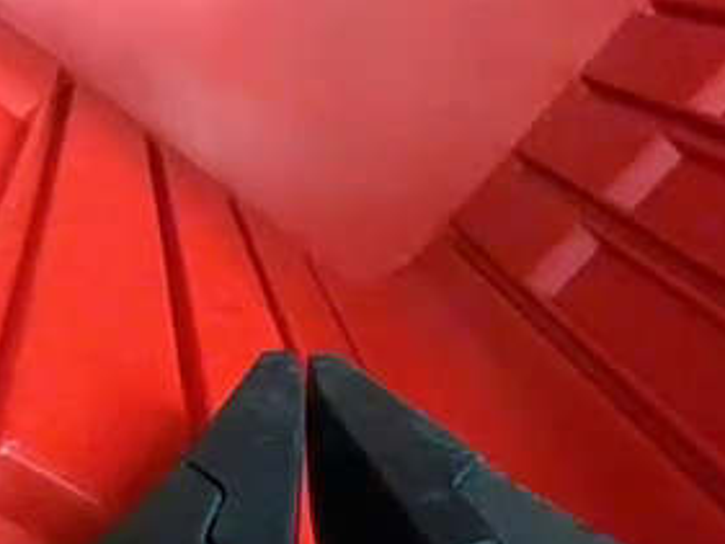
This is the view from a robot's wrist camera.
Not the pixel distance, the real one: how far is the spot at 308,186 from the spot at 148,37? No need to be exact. About 64 mm.
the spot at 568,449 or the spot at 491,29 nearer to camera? The closer one is the spot at 568,449.
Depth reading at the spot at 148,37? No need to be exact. The camera is 222 mm from the spot at 148,37.
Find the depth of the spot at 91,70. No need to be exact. Roughly 223 mm from the viewpoint.
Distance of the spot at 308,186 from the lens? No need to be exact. It's 250 mm away.
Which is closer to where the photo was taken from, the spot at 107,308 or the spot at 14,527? the spot at 14,527
